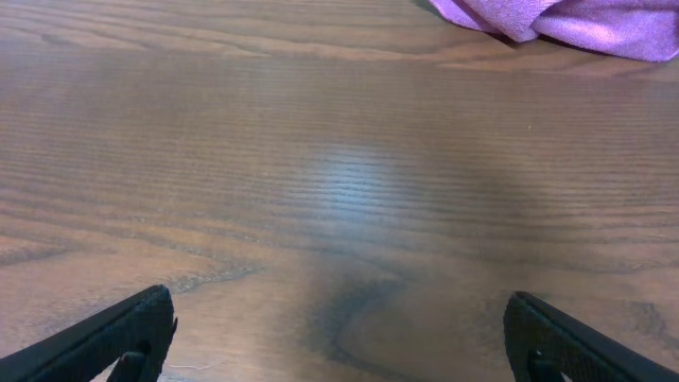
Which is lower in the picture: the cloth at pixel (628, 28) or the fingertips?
the fingertips
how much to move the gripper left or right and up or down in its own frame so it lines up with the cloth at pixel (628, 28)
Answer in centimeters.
22.4 cm right, 7.5 cm up
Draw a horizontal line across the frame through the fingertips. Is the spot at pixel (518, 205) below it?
no
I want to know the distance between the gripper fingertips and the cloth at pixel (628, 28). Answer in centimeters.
32.3 cm
